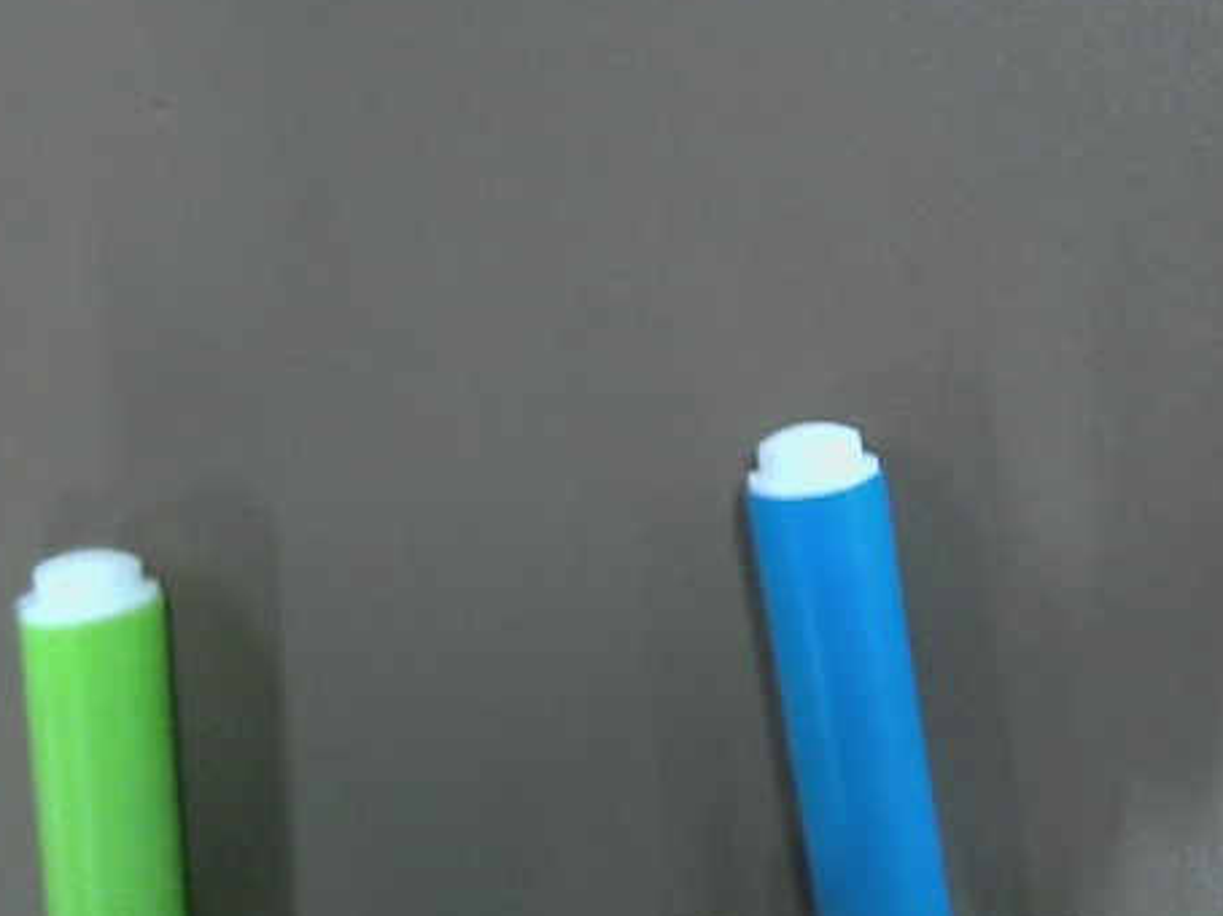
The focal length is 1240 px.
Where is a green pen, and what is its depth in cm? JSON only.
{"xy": [106, 771], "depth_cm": 14.8}
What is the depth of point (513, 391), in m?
0.153
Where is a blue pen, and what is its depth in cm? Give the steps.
Pixel: (866, 734)
Edge pixels: (779, 714), (917, 693)
Size in pixels = sqrt((917 - 779)^2 + (714 - 693)^2) = 140 px
Physical size ≈ 1.6 cm
Depth = focal length * physical size / size in pixels = 1240 * 1.6 / 140 = 14.2 cm
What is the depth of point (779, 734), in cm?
15.5
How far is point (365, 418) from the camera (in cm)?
15.5
